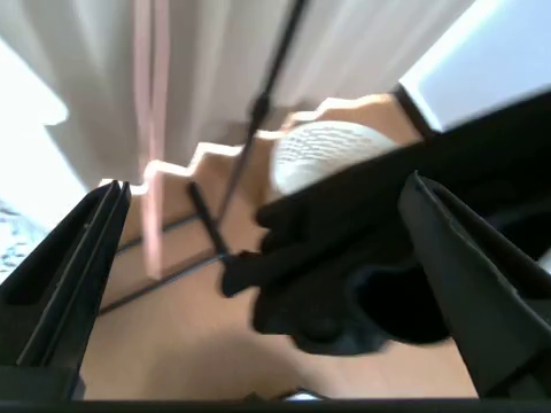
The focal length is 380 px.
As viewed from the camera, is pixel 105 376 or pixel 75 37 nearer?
pixel 75 37

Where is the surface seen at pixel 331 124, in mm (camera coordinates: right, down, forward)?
(175, -265, 1237)

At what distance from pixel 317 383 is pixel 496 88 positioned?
1155 mm

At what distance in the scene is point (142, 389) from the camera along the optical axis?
109.3cm

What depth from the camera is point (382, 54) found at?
136.4 centimetres

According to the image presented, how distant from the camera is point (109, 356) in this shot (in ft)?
3.606

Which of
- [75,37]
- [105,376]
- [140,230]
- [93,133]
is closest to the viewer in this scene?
[75,37]

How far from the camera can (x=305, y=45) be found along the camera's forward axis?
1.025 m

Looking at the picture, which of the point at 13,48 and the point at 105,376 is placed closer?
the point at 13,48

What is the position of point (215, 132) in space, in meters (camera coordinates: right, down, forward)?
(-0.216, -0.263, 1.321)

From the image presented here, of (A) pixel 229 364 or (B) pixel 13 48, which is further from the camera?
(A) pixel 229 364

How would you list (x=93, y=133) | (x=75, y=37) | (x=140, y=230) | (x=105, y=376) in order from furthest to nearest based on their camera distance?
(x=140, y=230)
(x=105, y=376)
(x=93, y=133)
(x=75, y=37)

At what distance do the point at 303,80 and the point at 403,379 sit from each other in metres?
1.039

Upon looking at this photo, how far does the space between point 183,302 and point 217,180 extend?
455 mm

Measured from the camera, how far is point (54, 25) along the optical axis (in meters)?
0.557

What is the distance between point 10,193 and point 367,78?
1.316 metres

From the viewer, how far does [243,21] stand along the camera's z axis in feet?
2.725

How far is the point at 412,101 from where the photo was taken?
169.5 centimetres

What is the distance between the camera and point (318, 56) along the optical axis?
1.100 m

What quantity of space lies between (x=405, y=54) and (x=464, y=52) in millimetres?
194

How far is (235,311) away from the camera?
4.078ft

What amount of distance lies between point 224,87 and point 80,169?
1.525ft

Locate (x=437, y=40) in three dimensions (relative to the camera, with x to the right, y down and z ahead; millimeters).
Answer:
(606, -626, 1478)
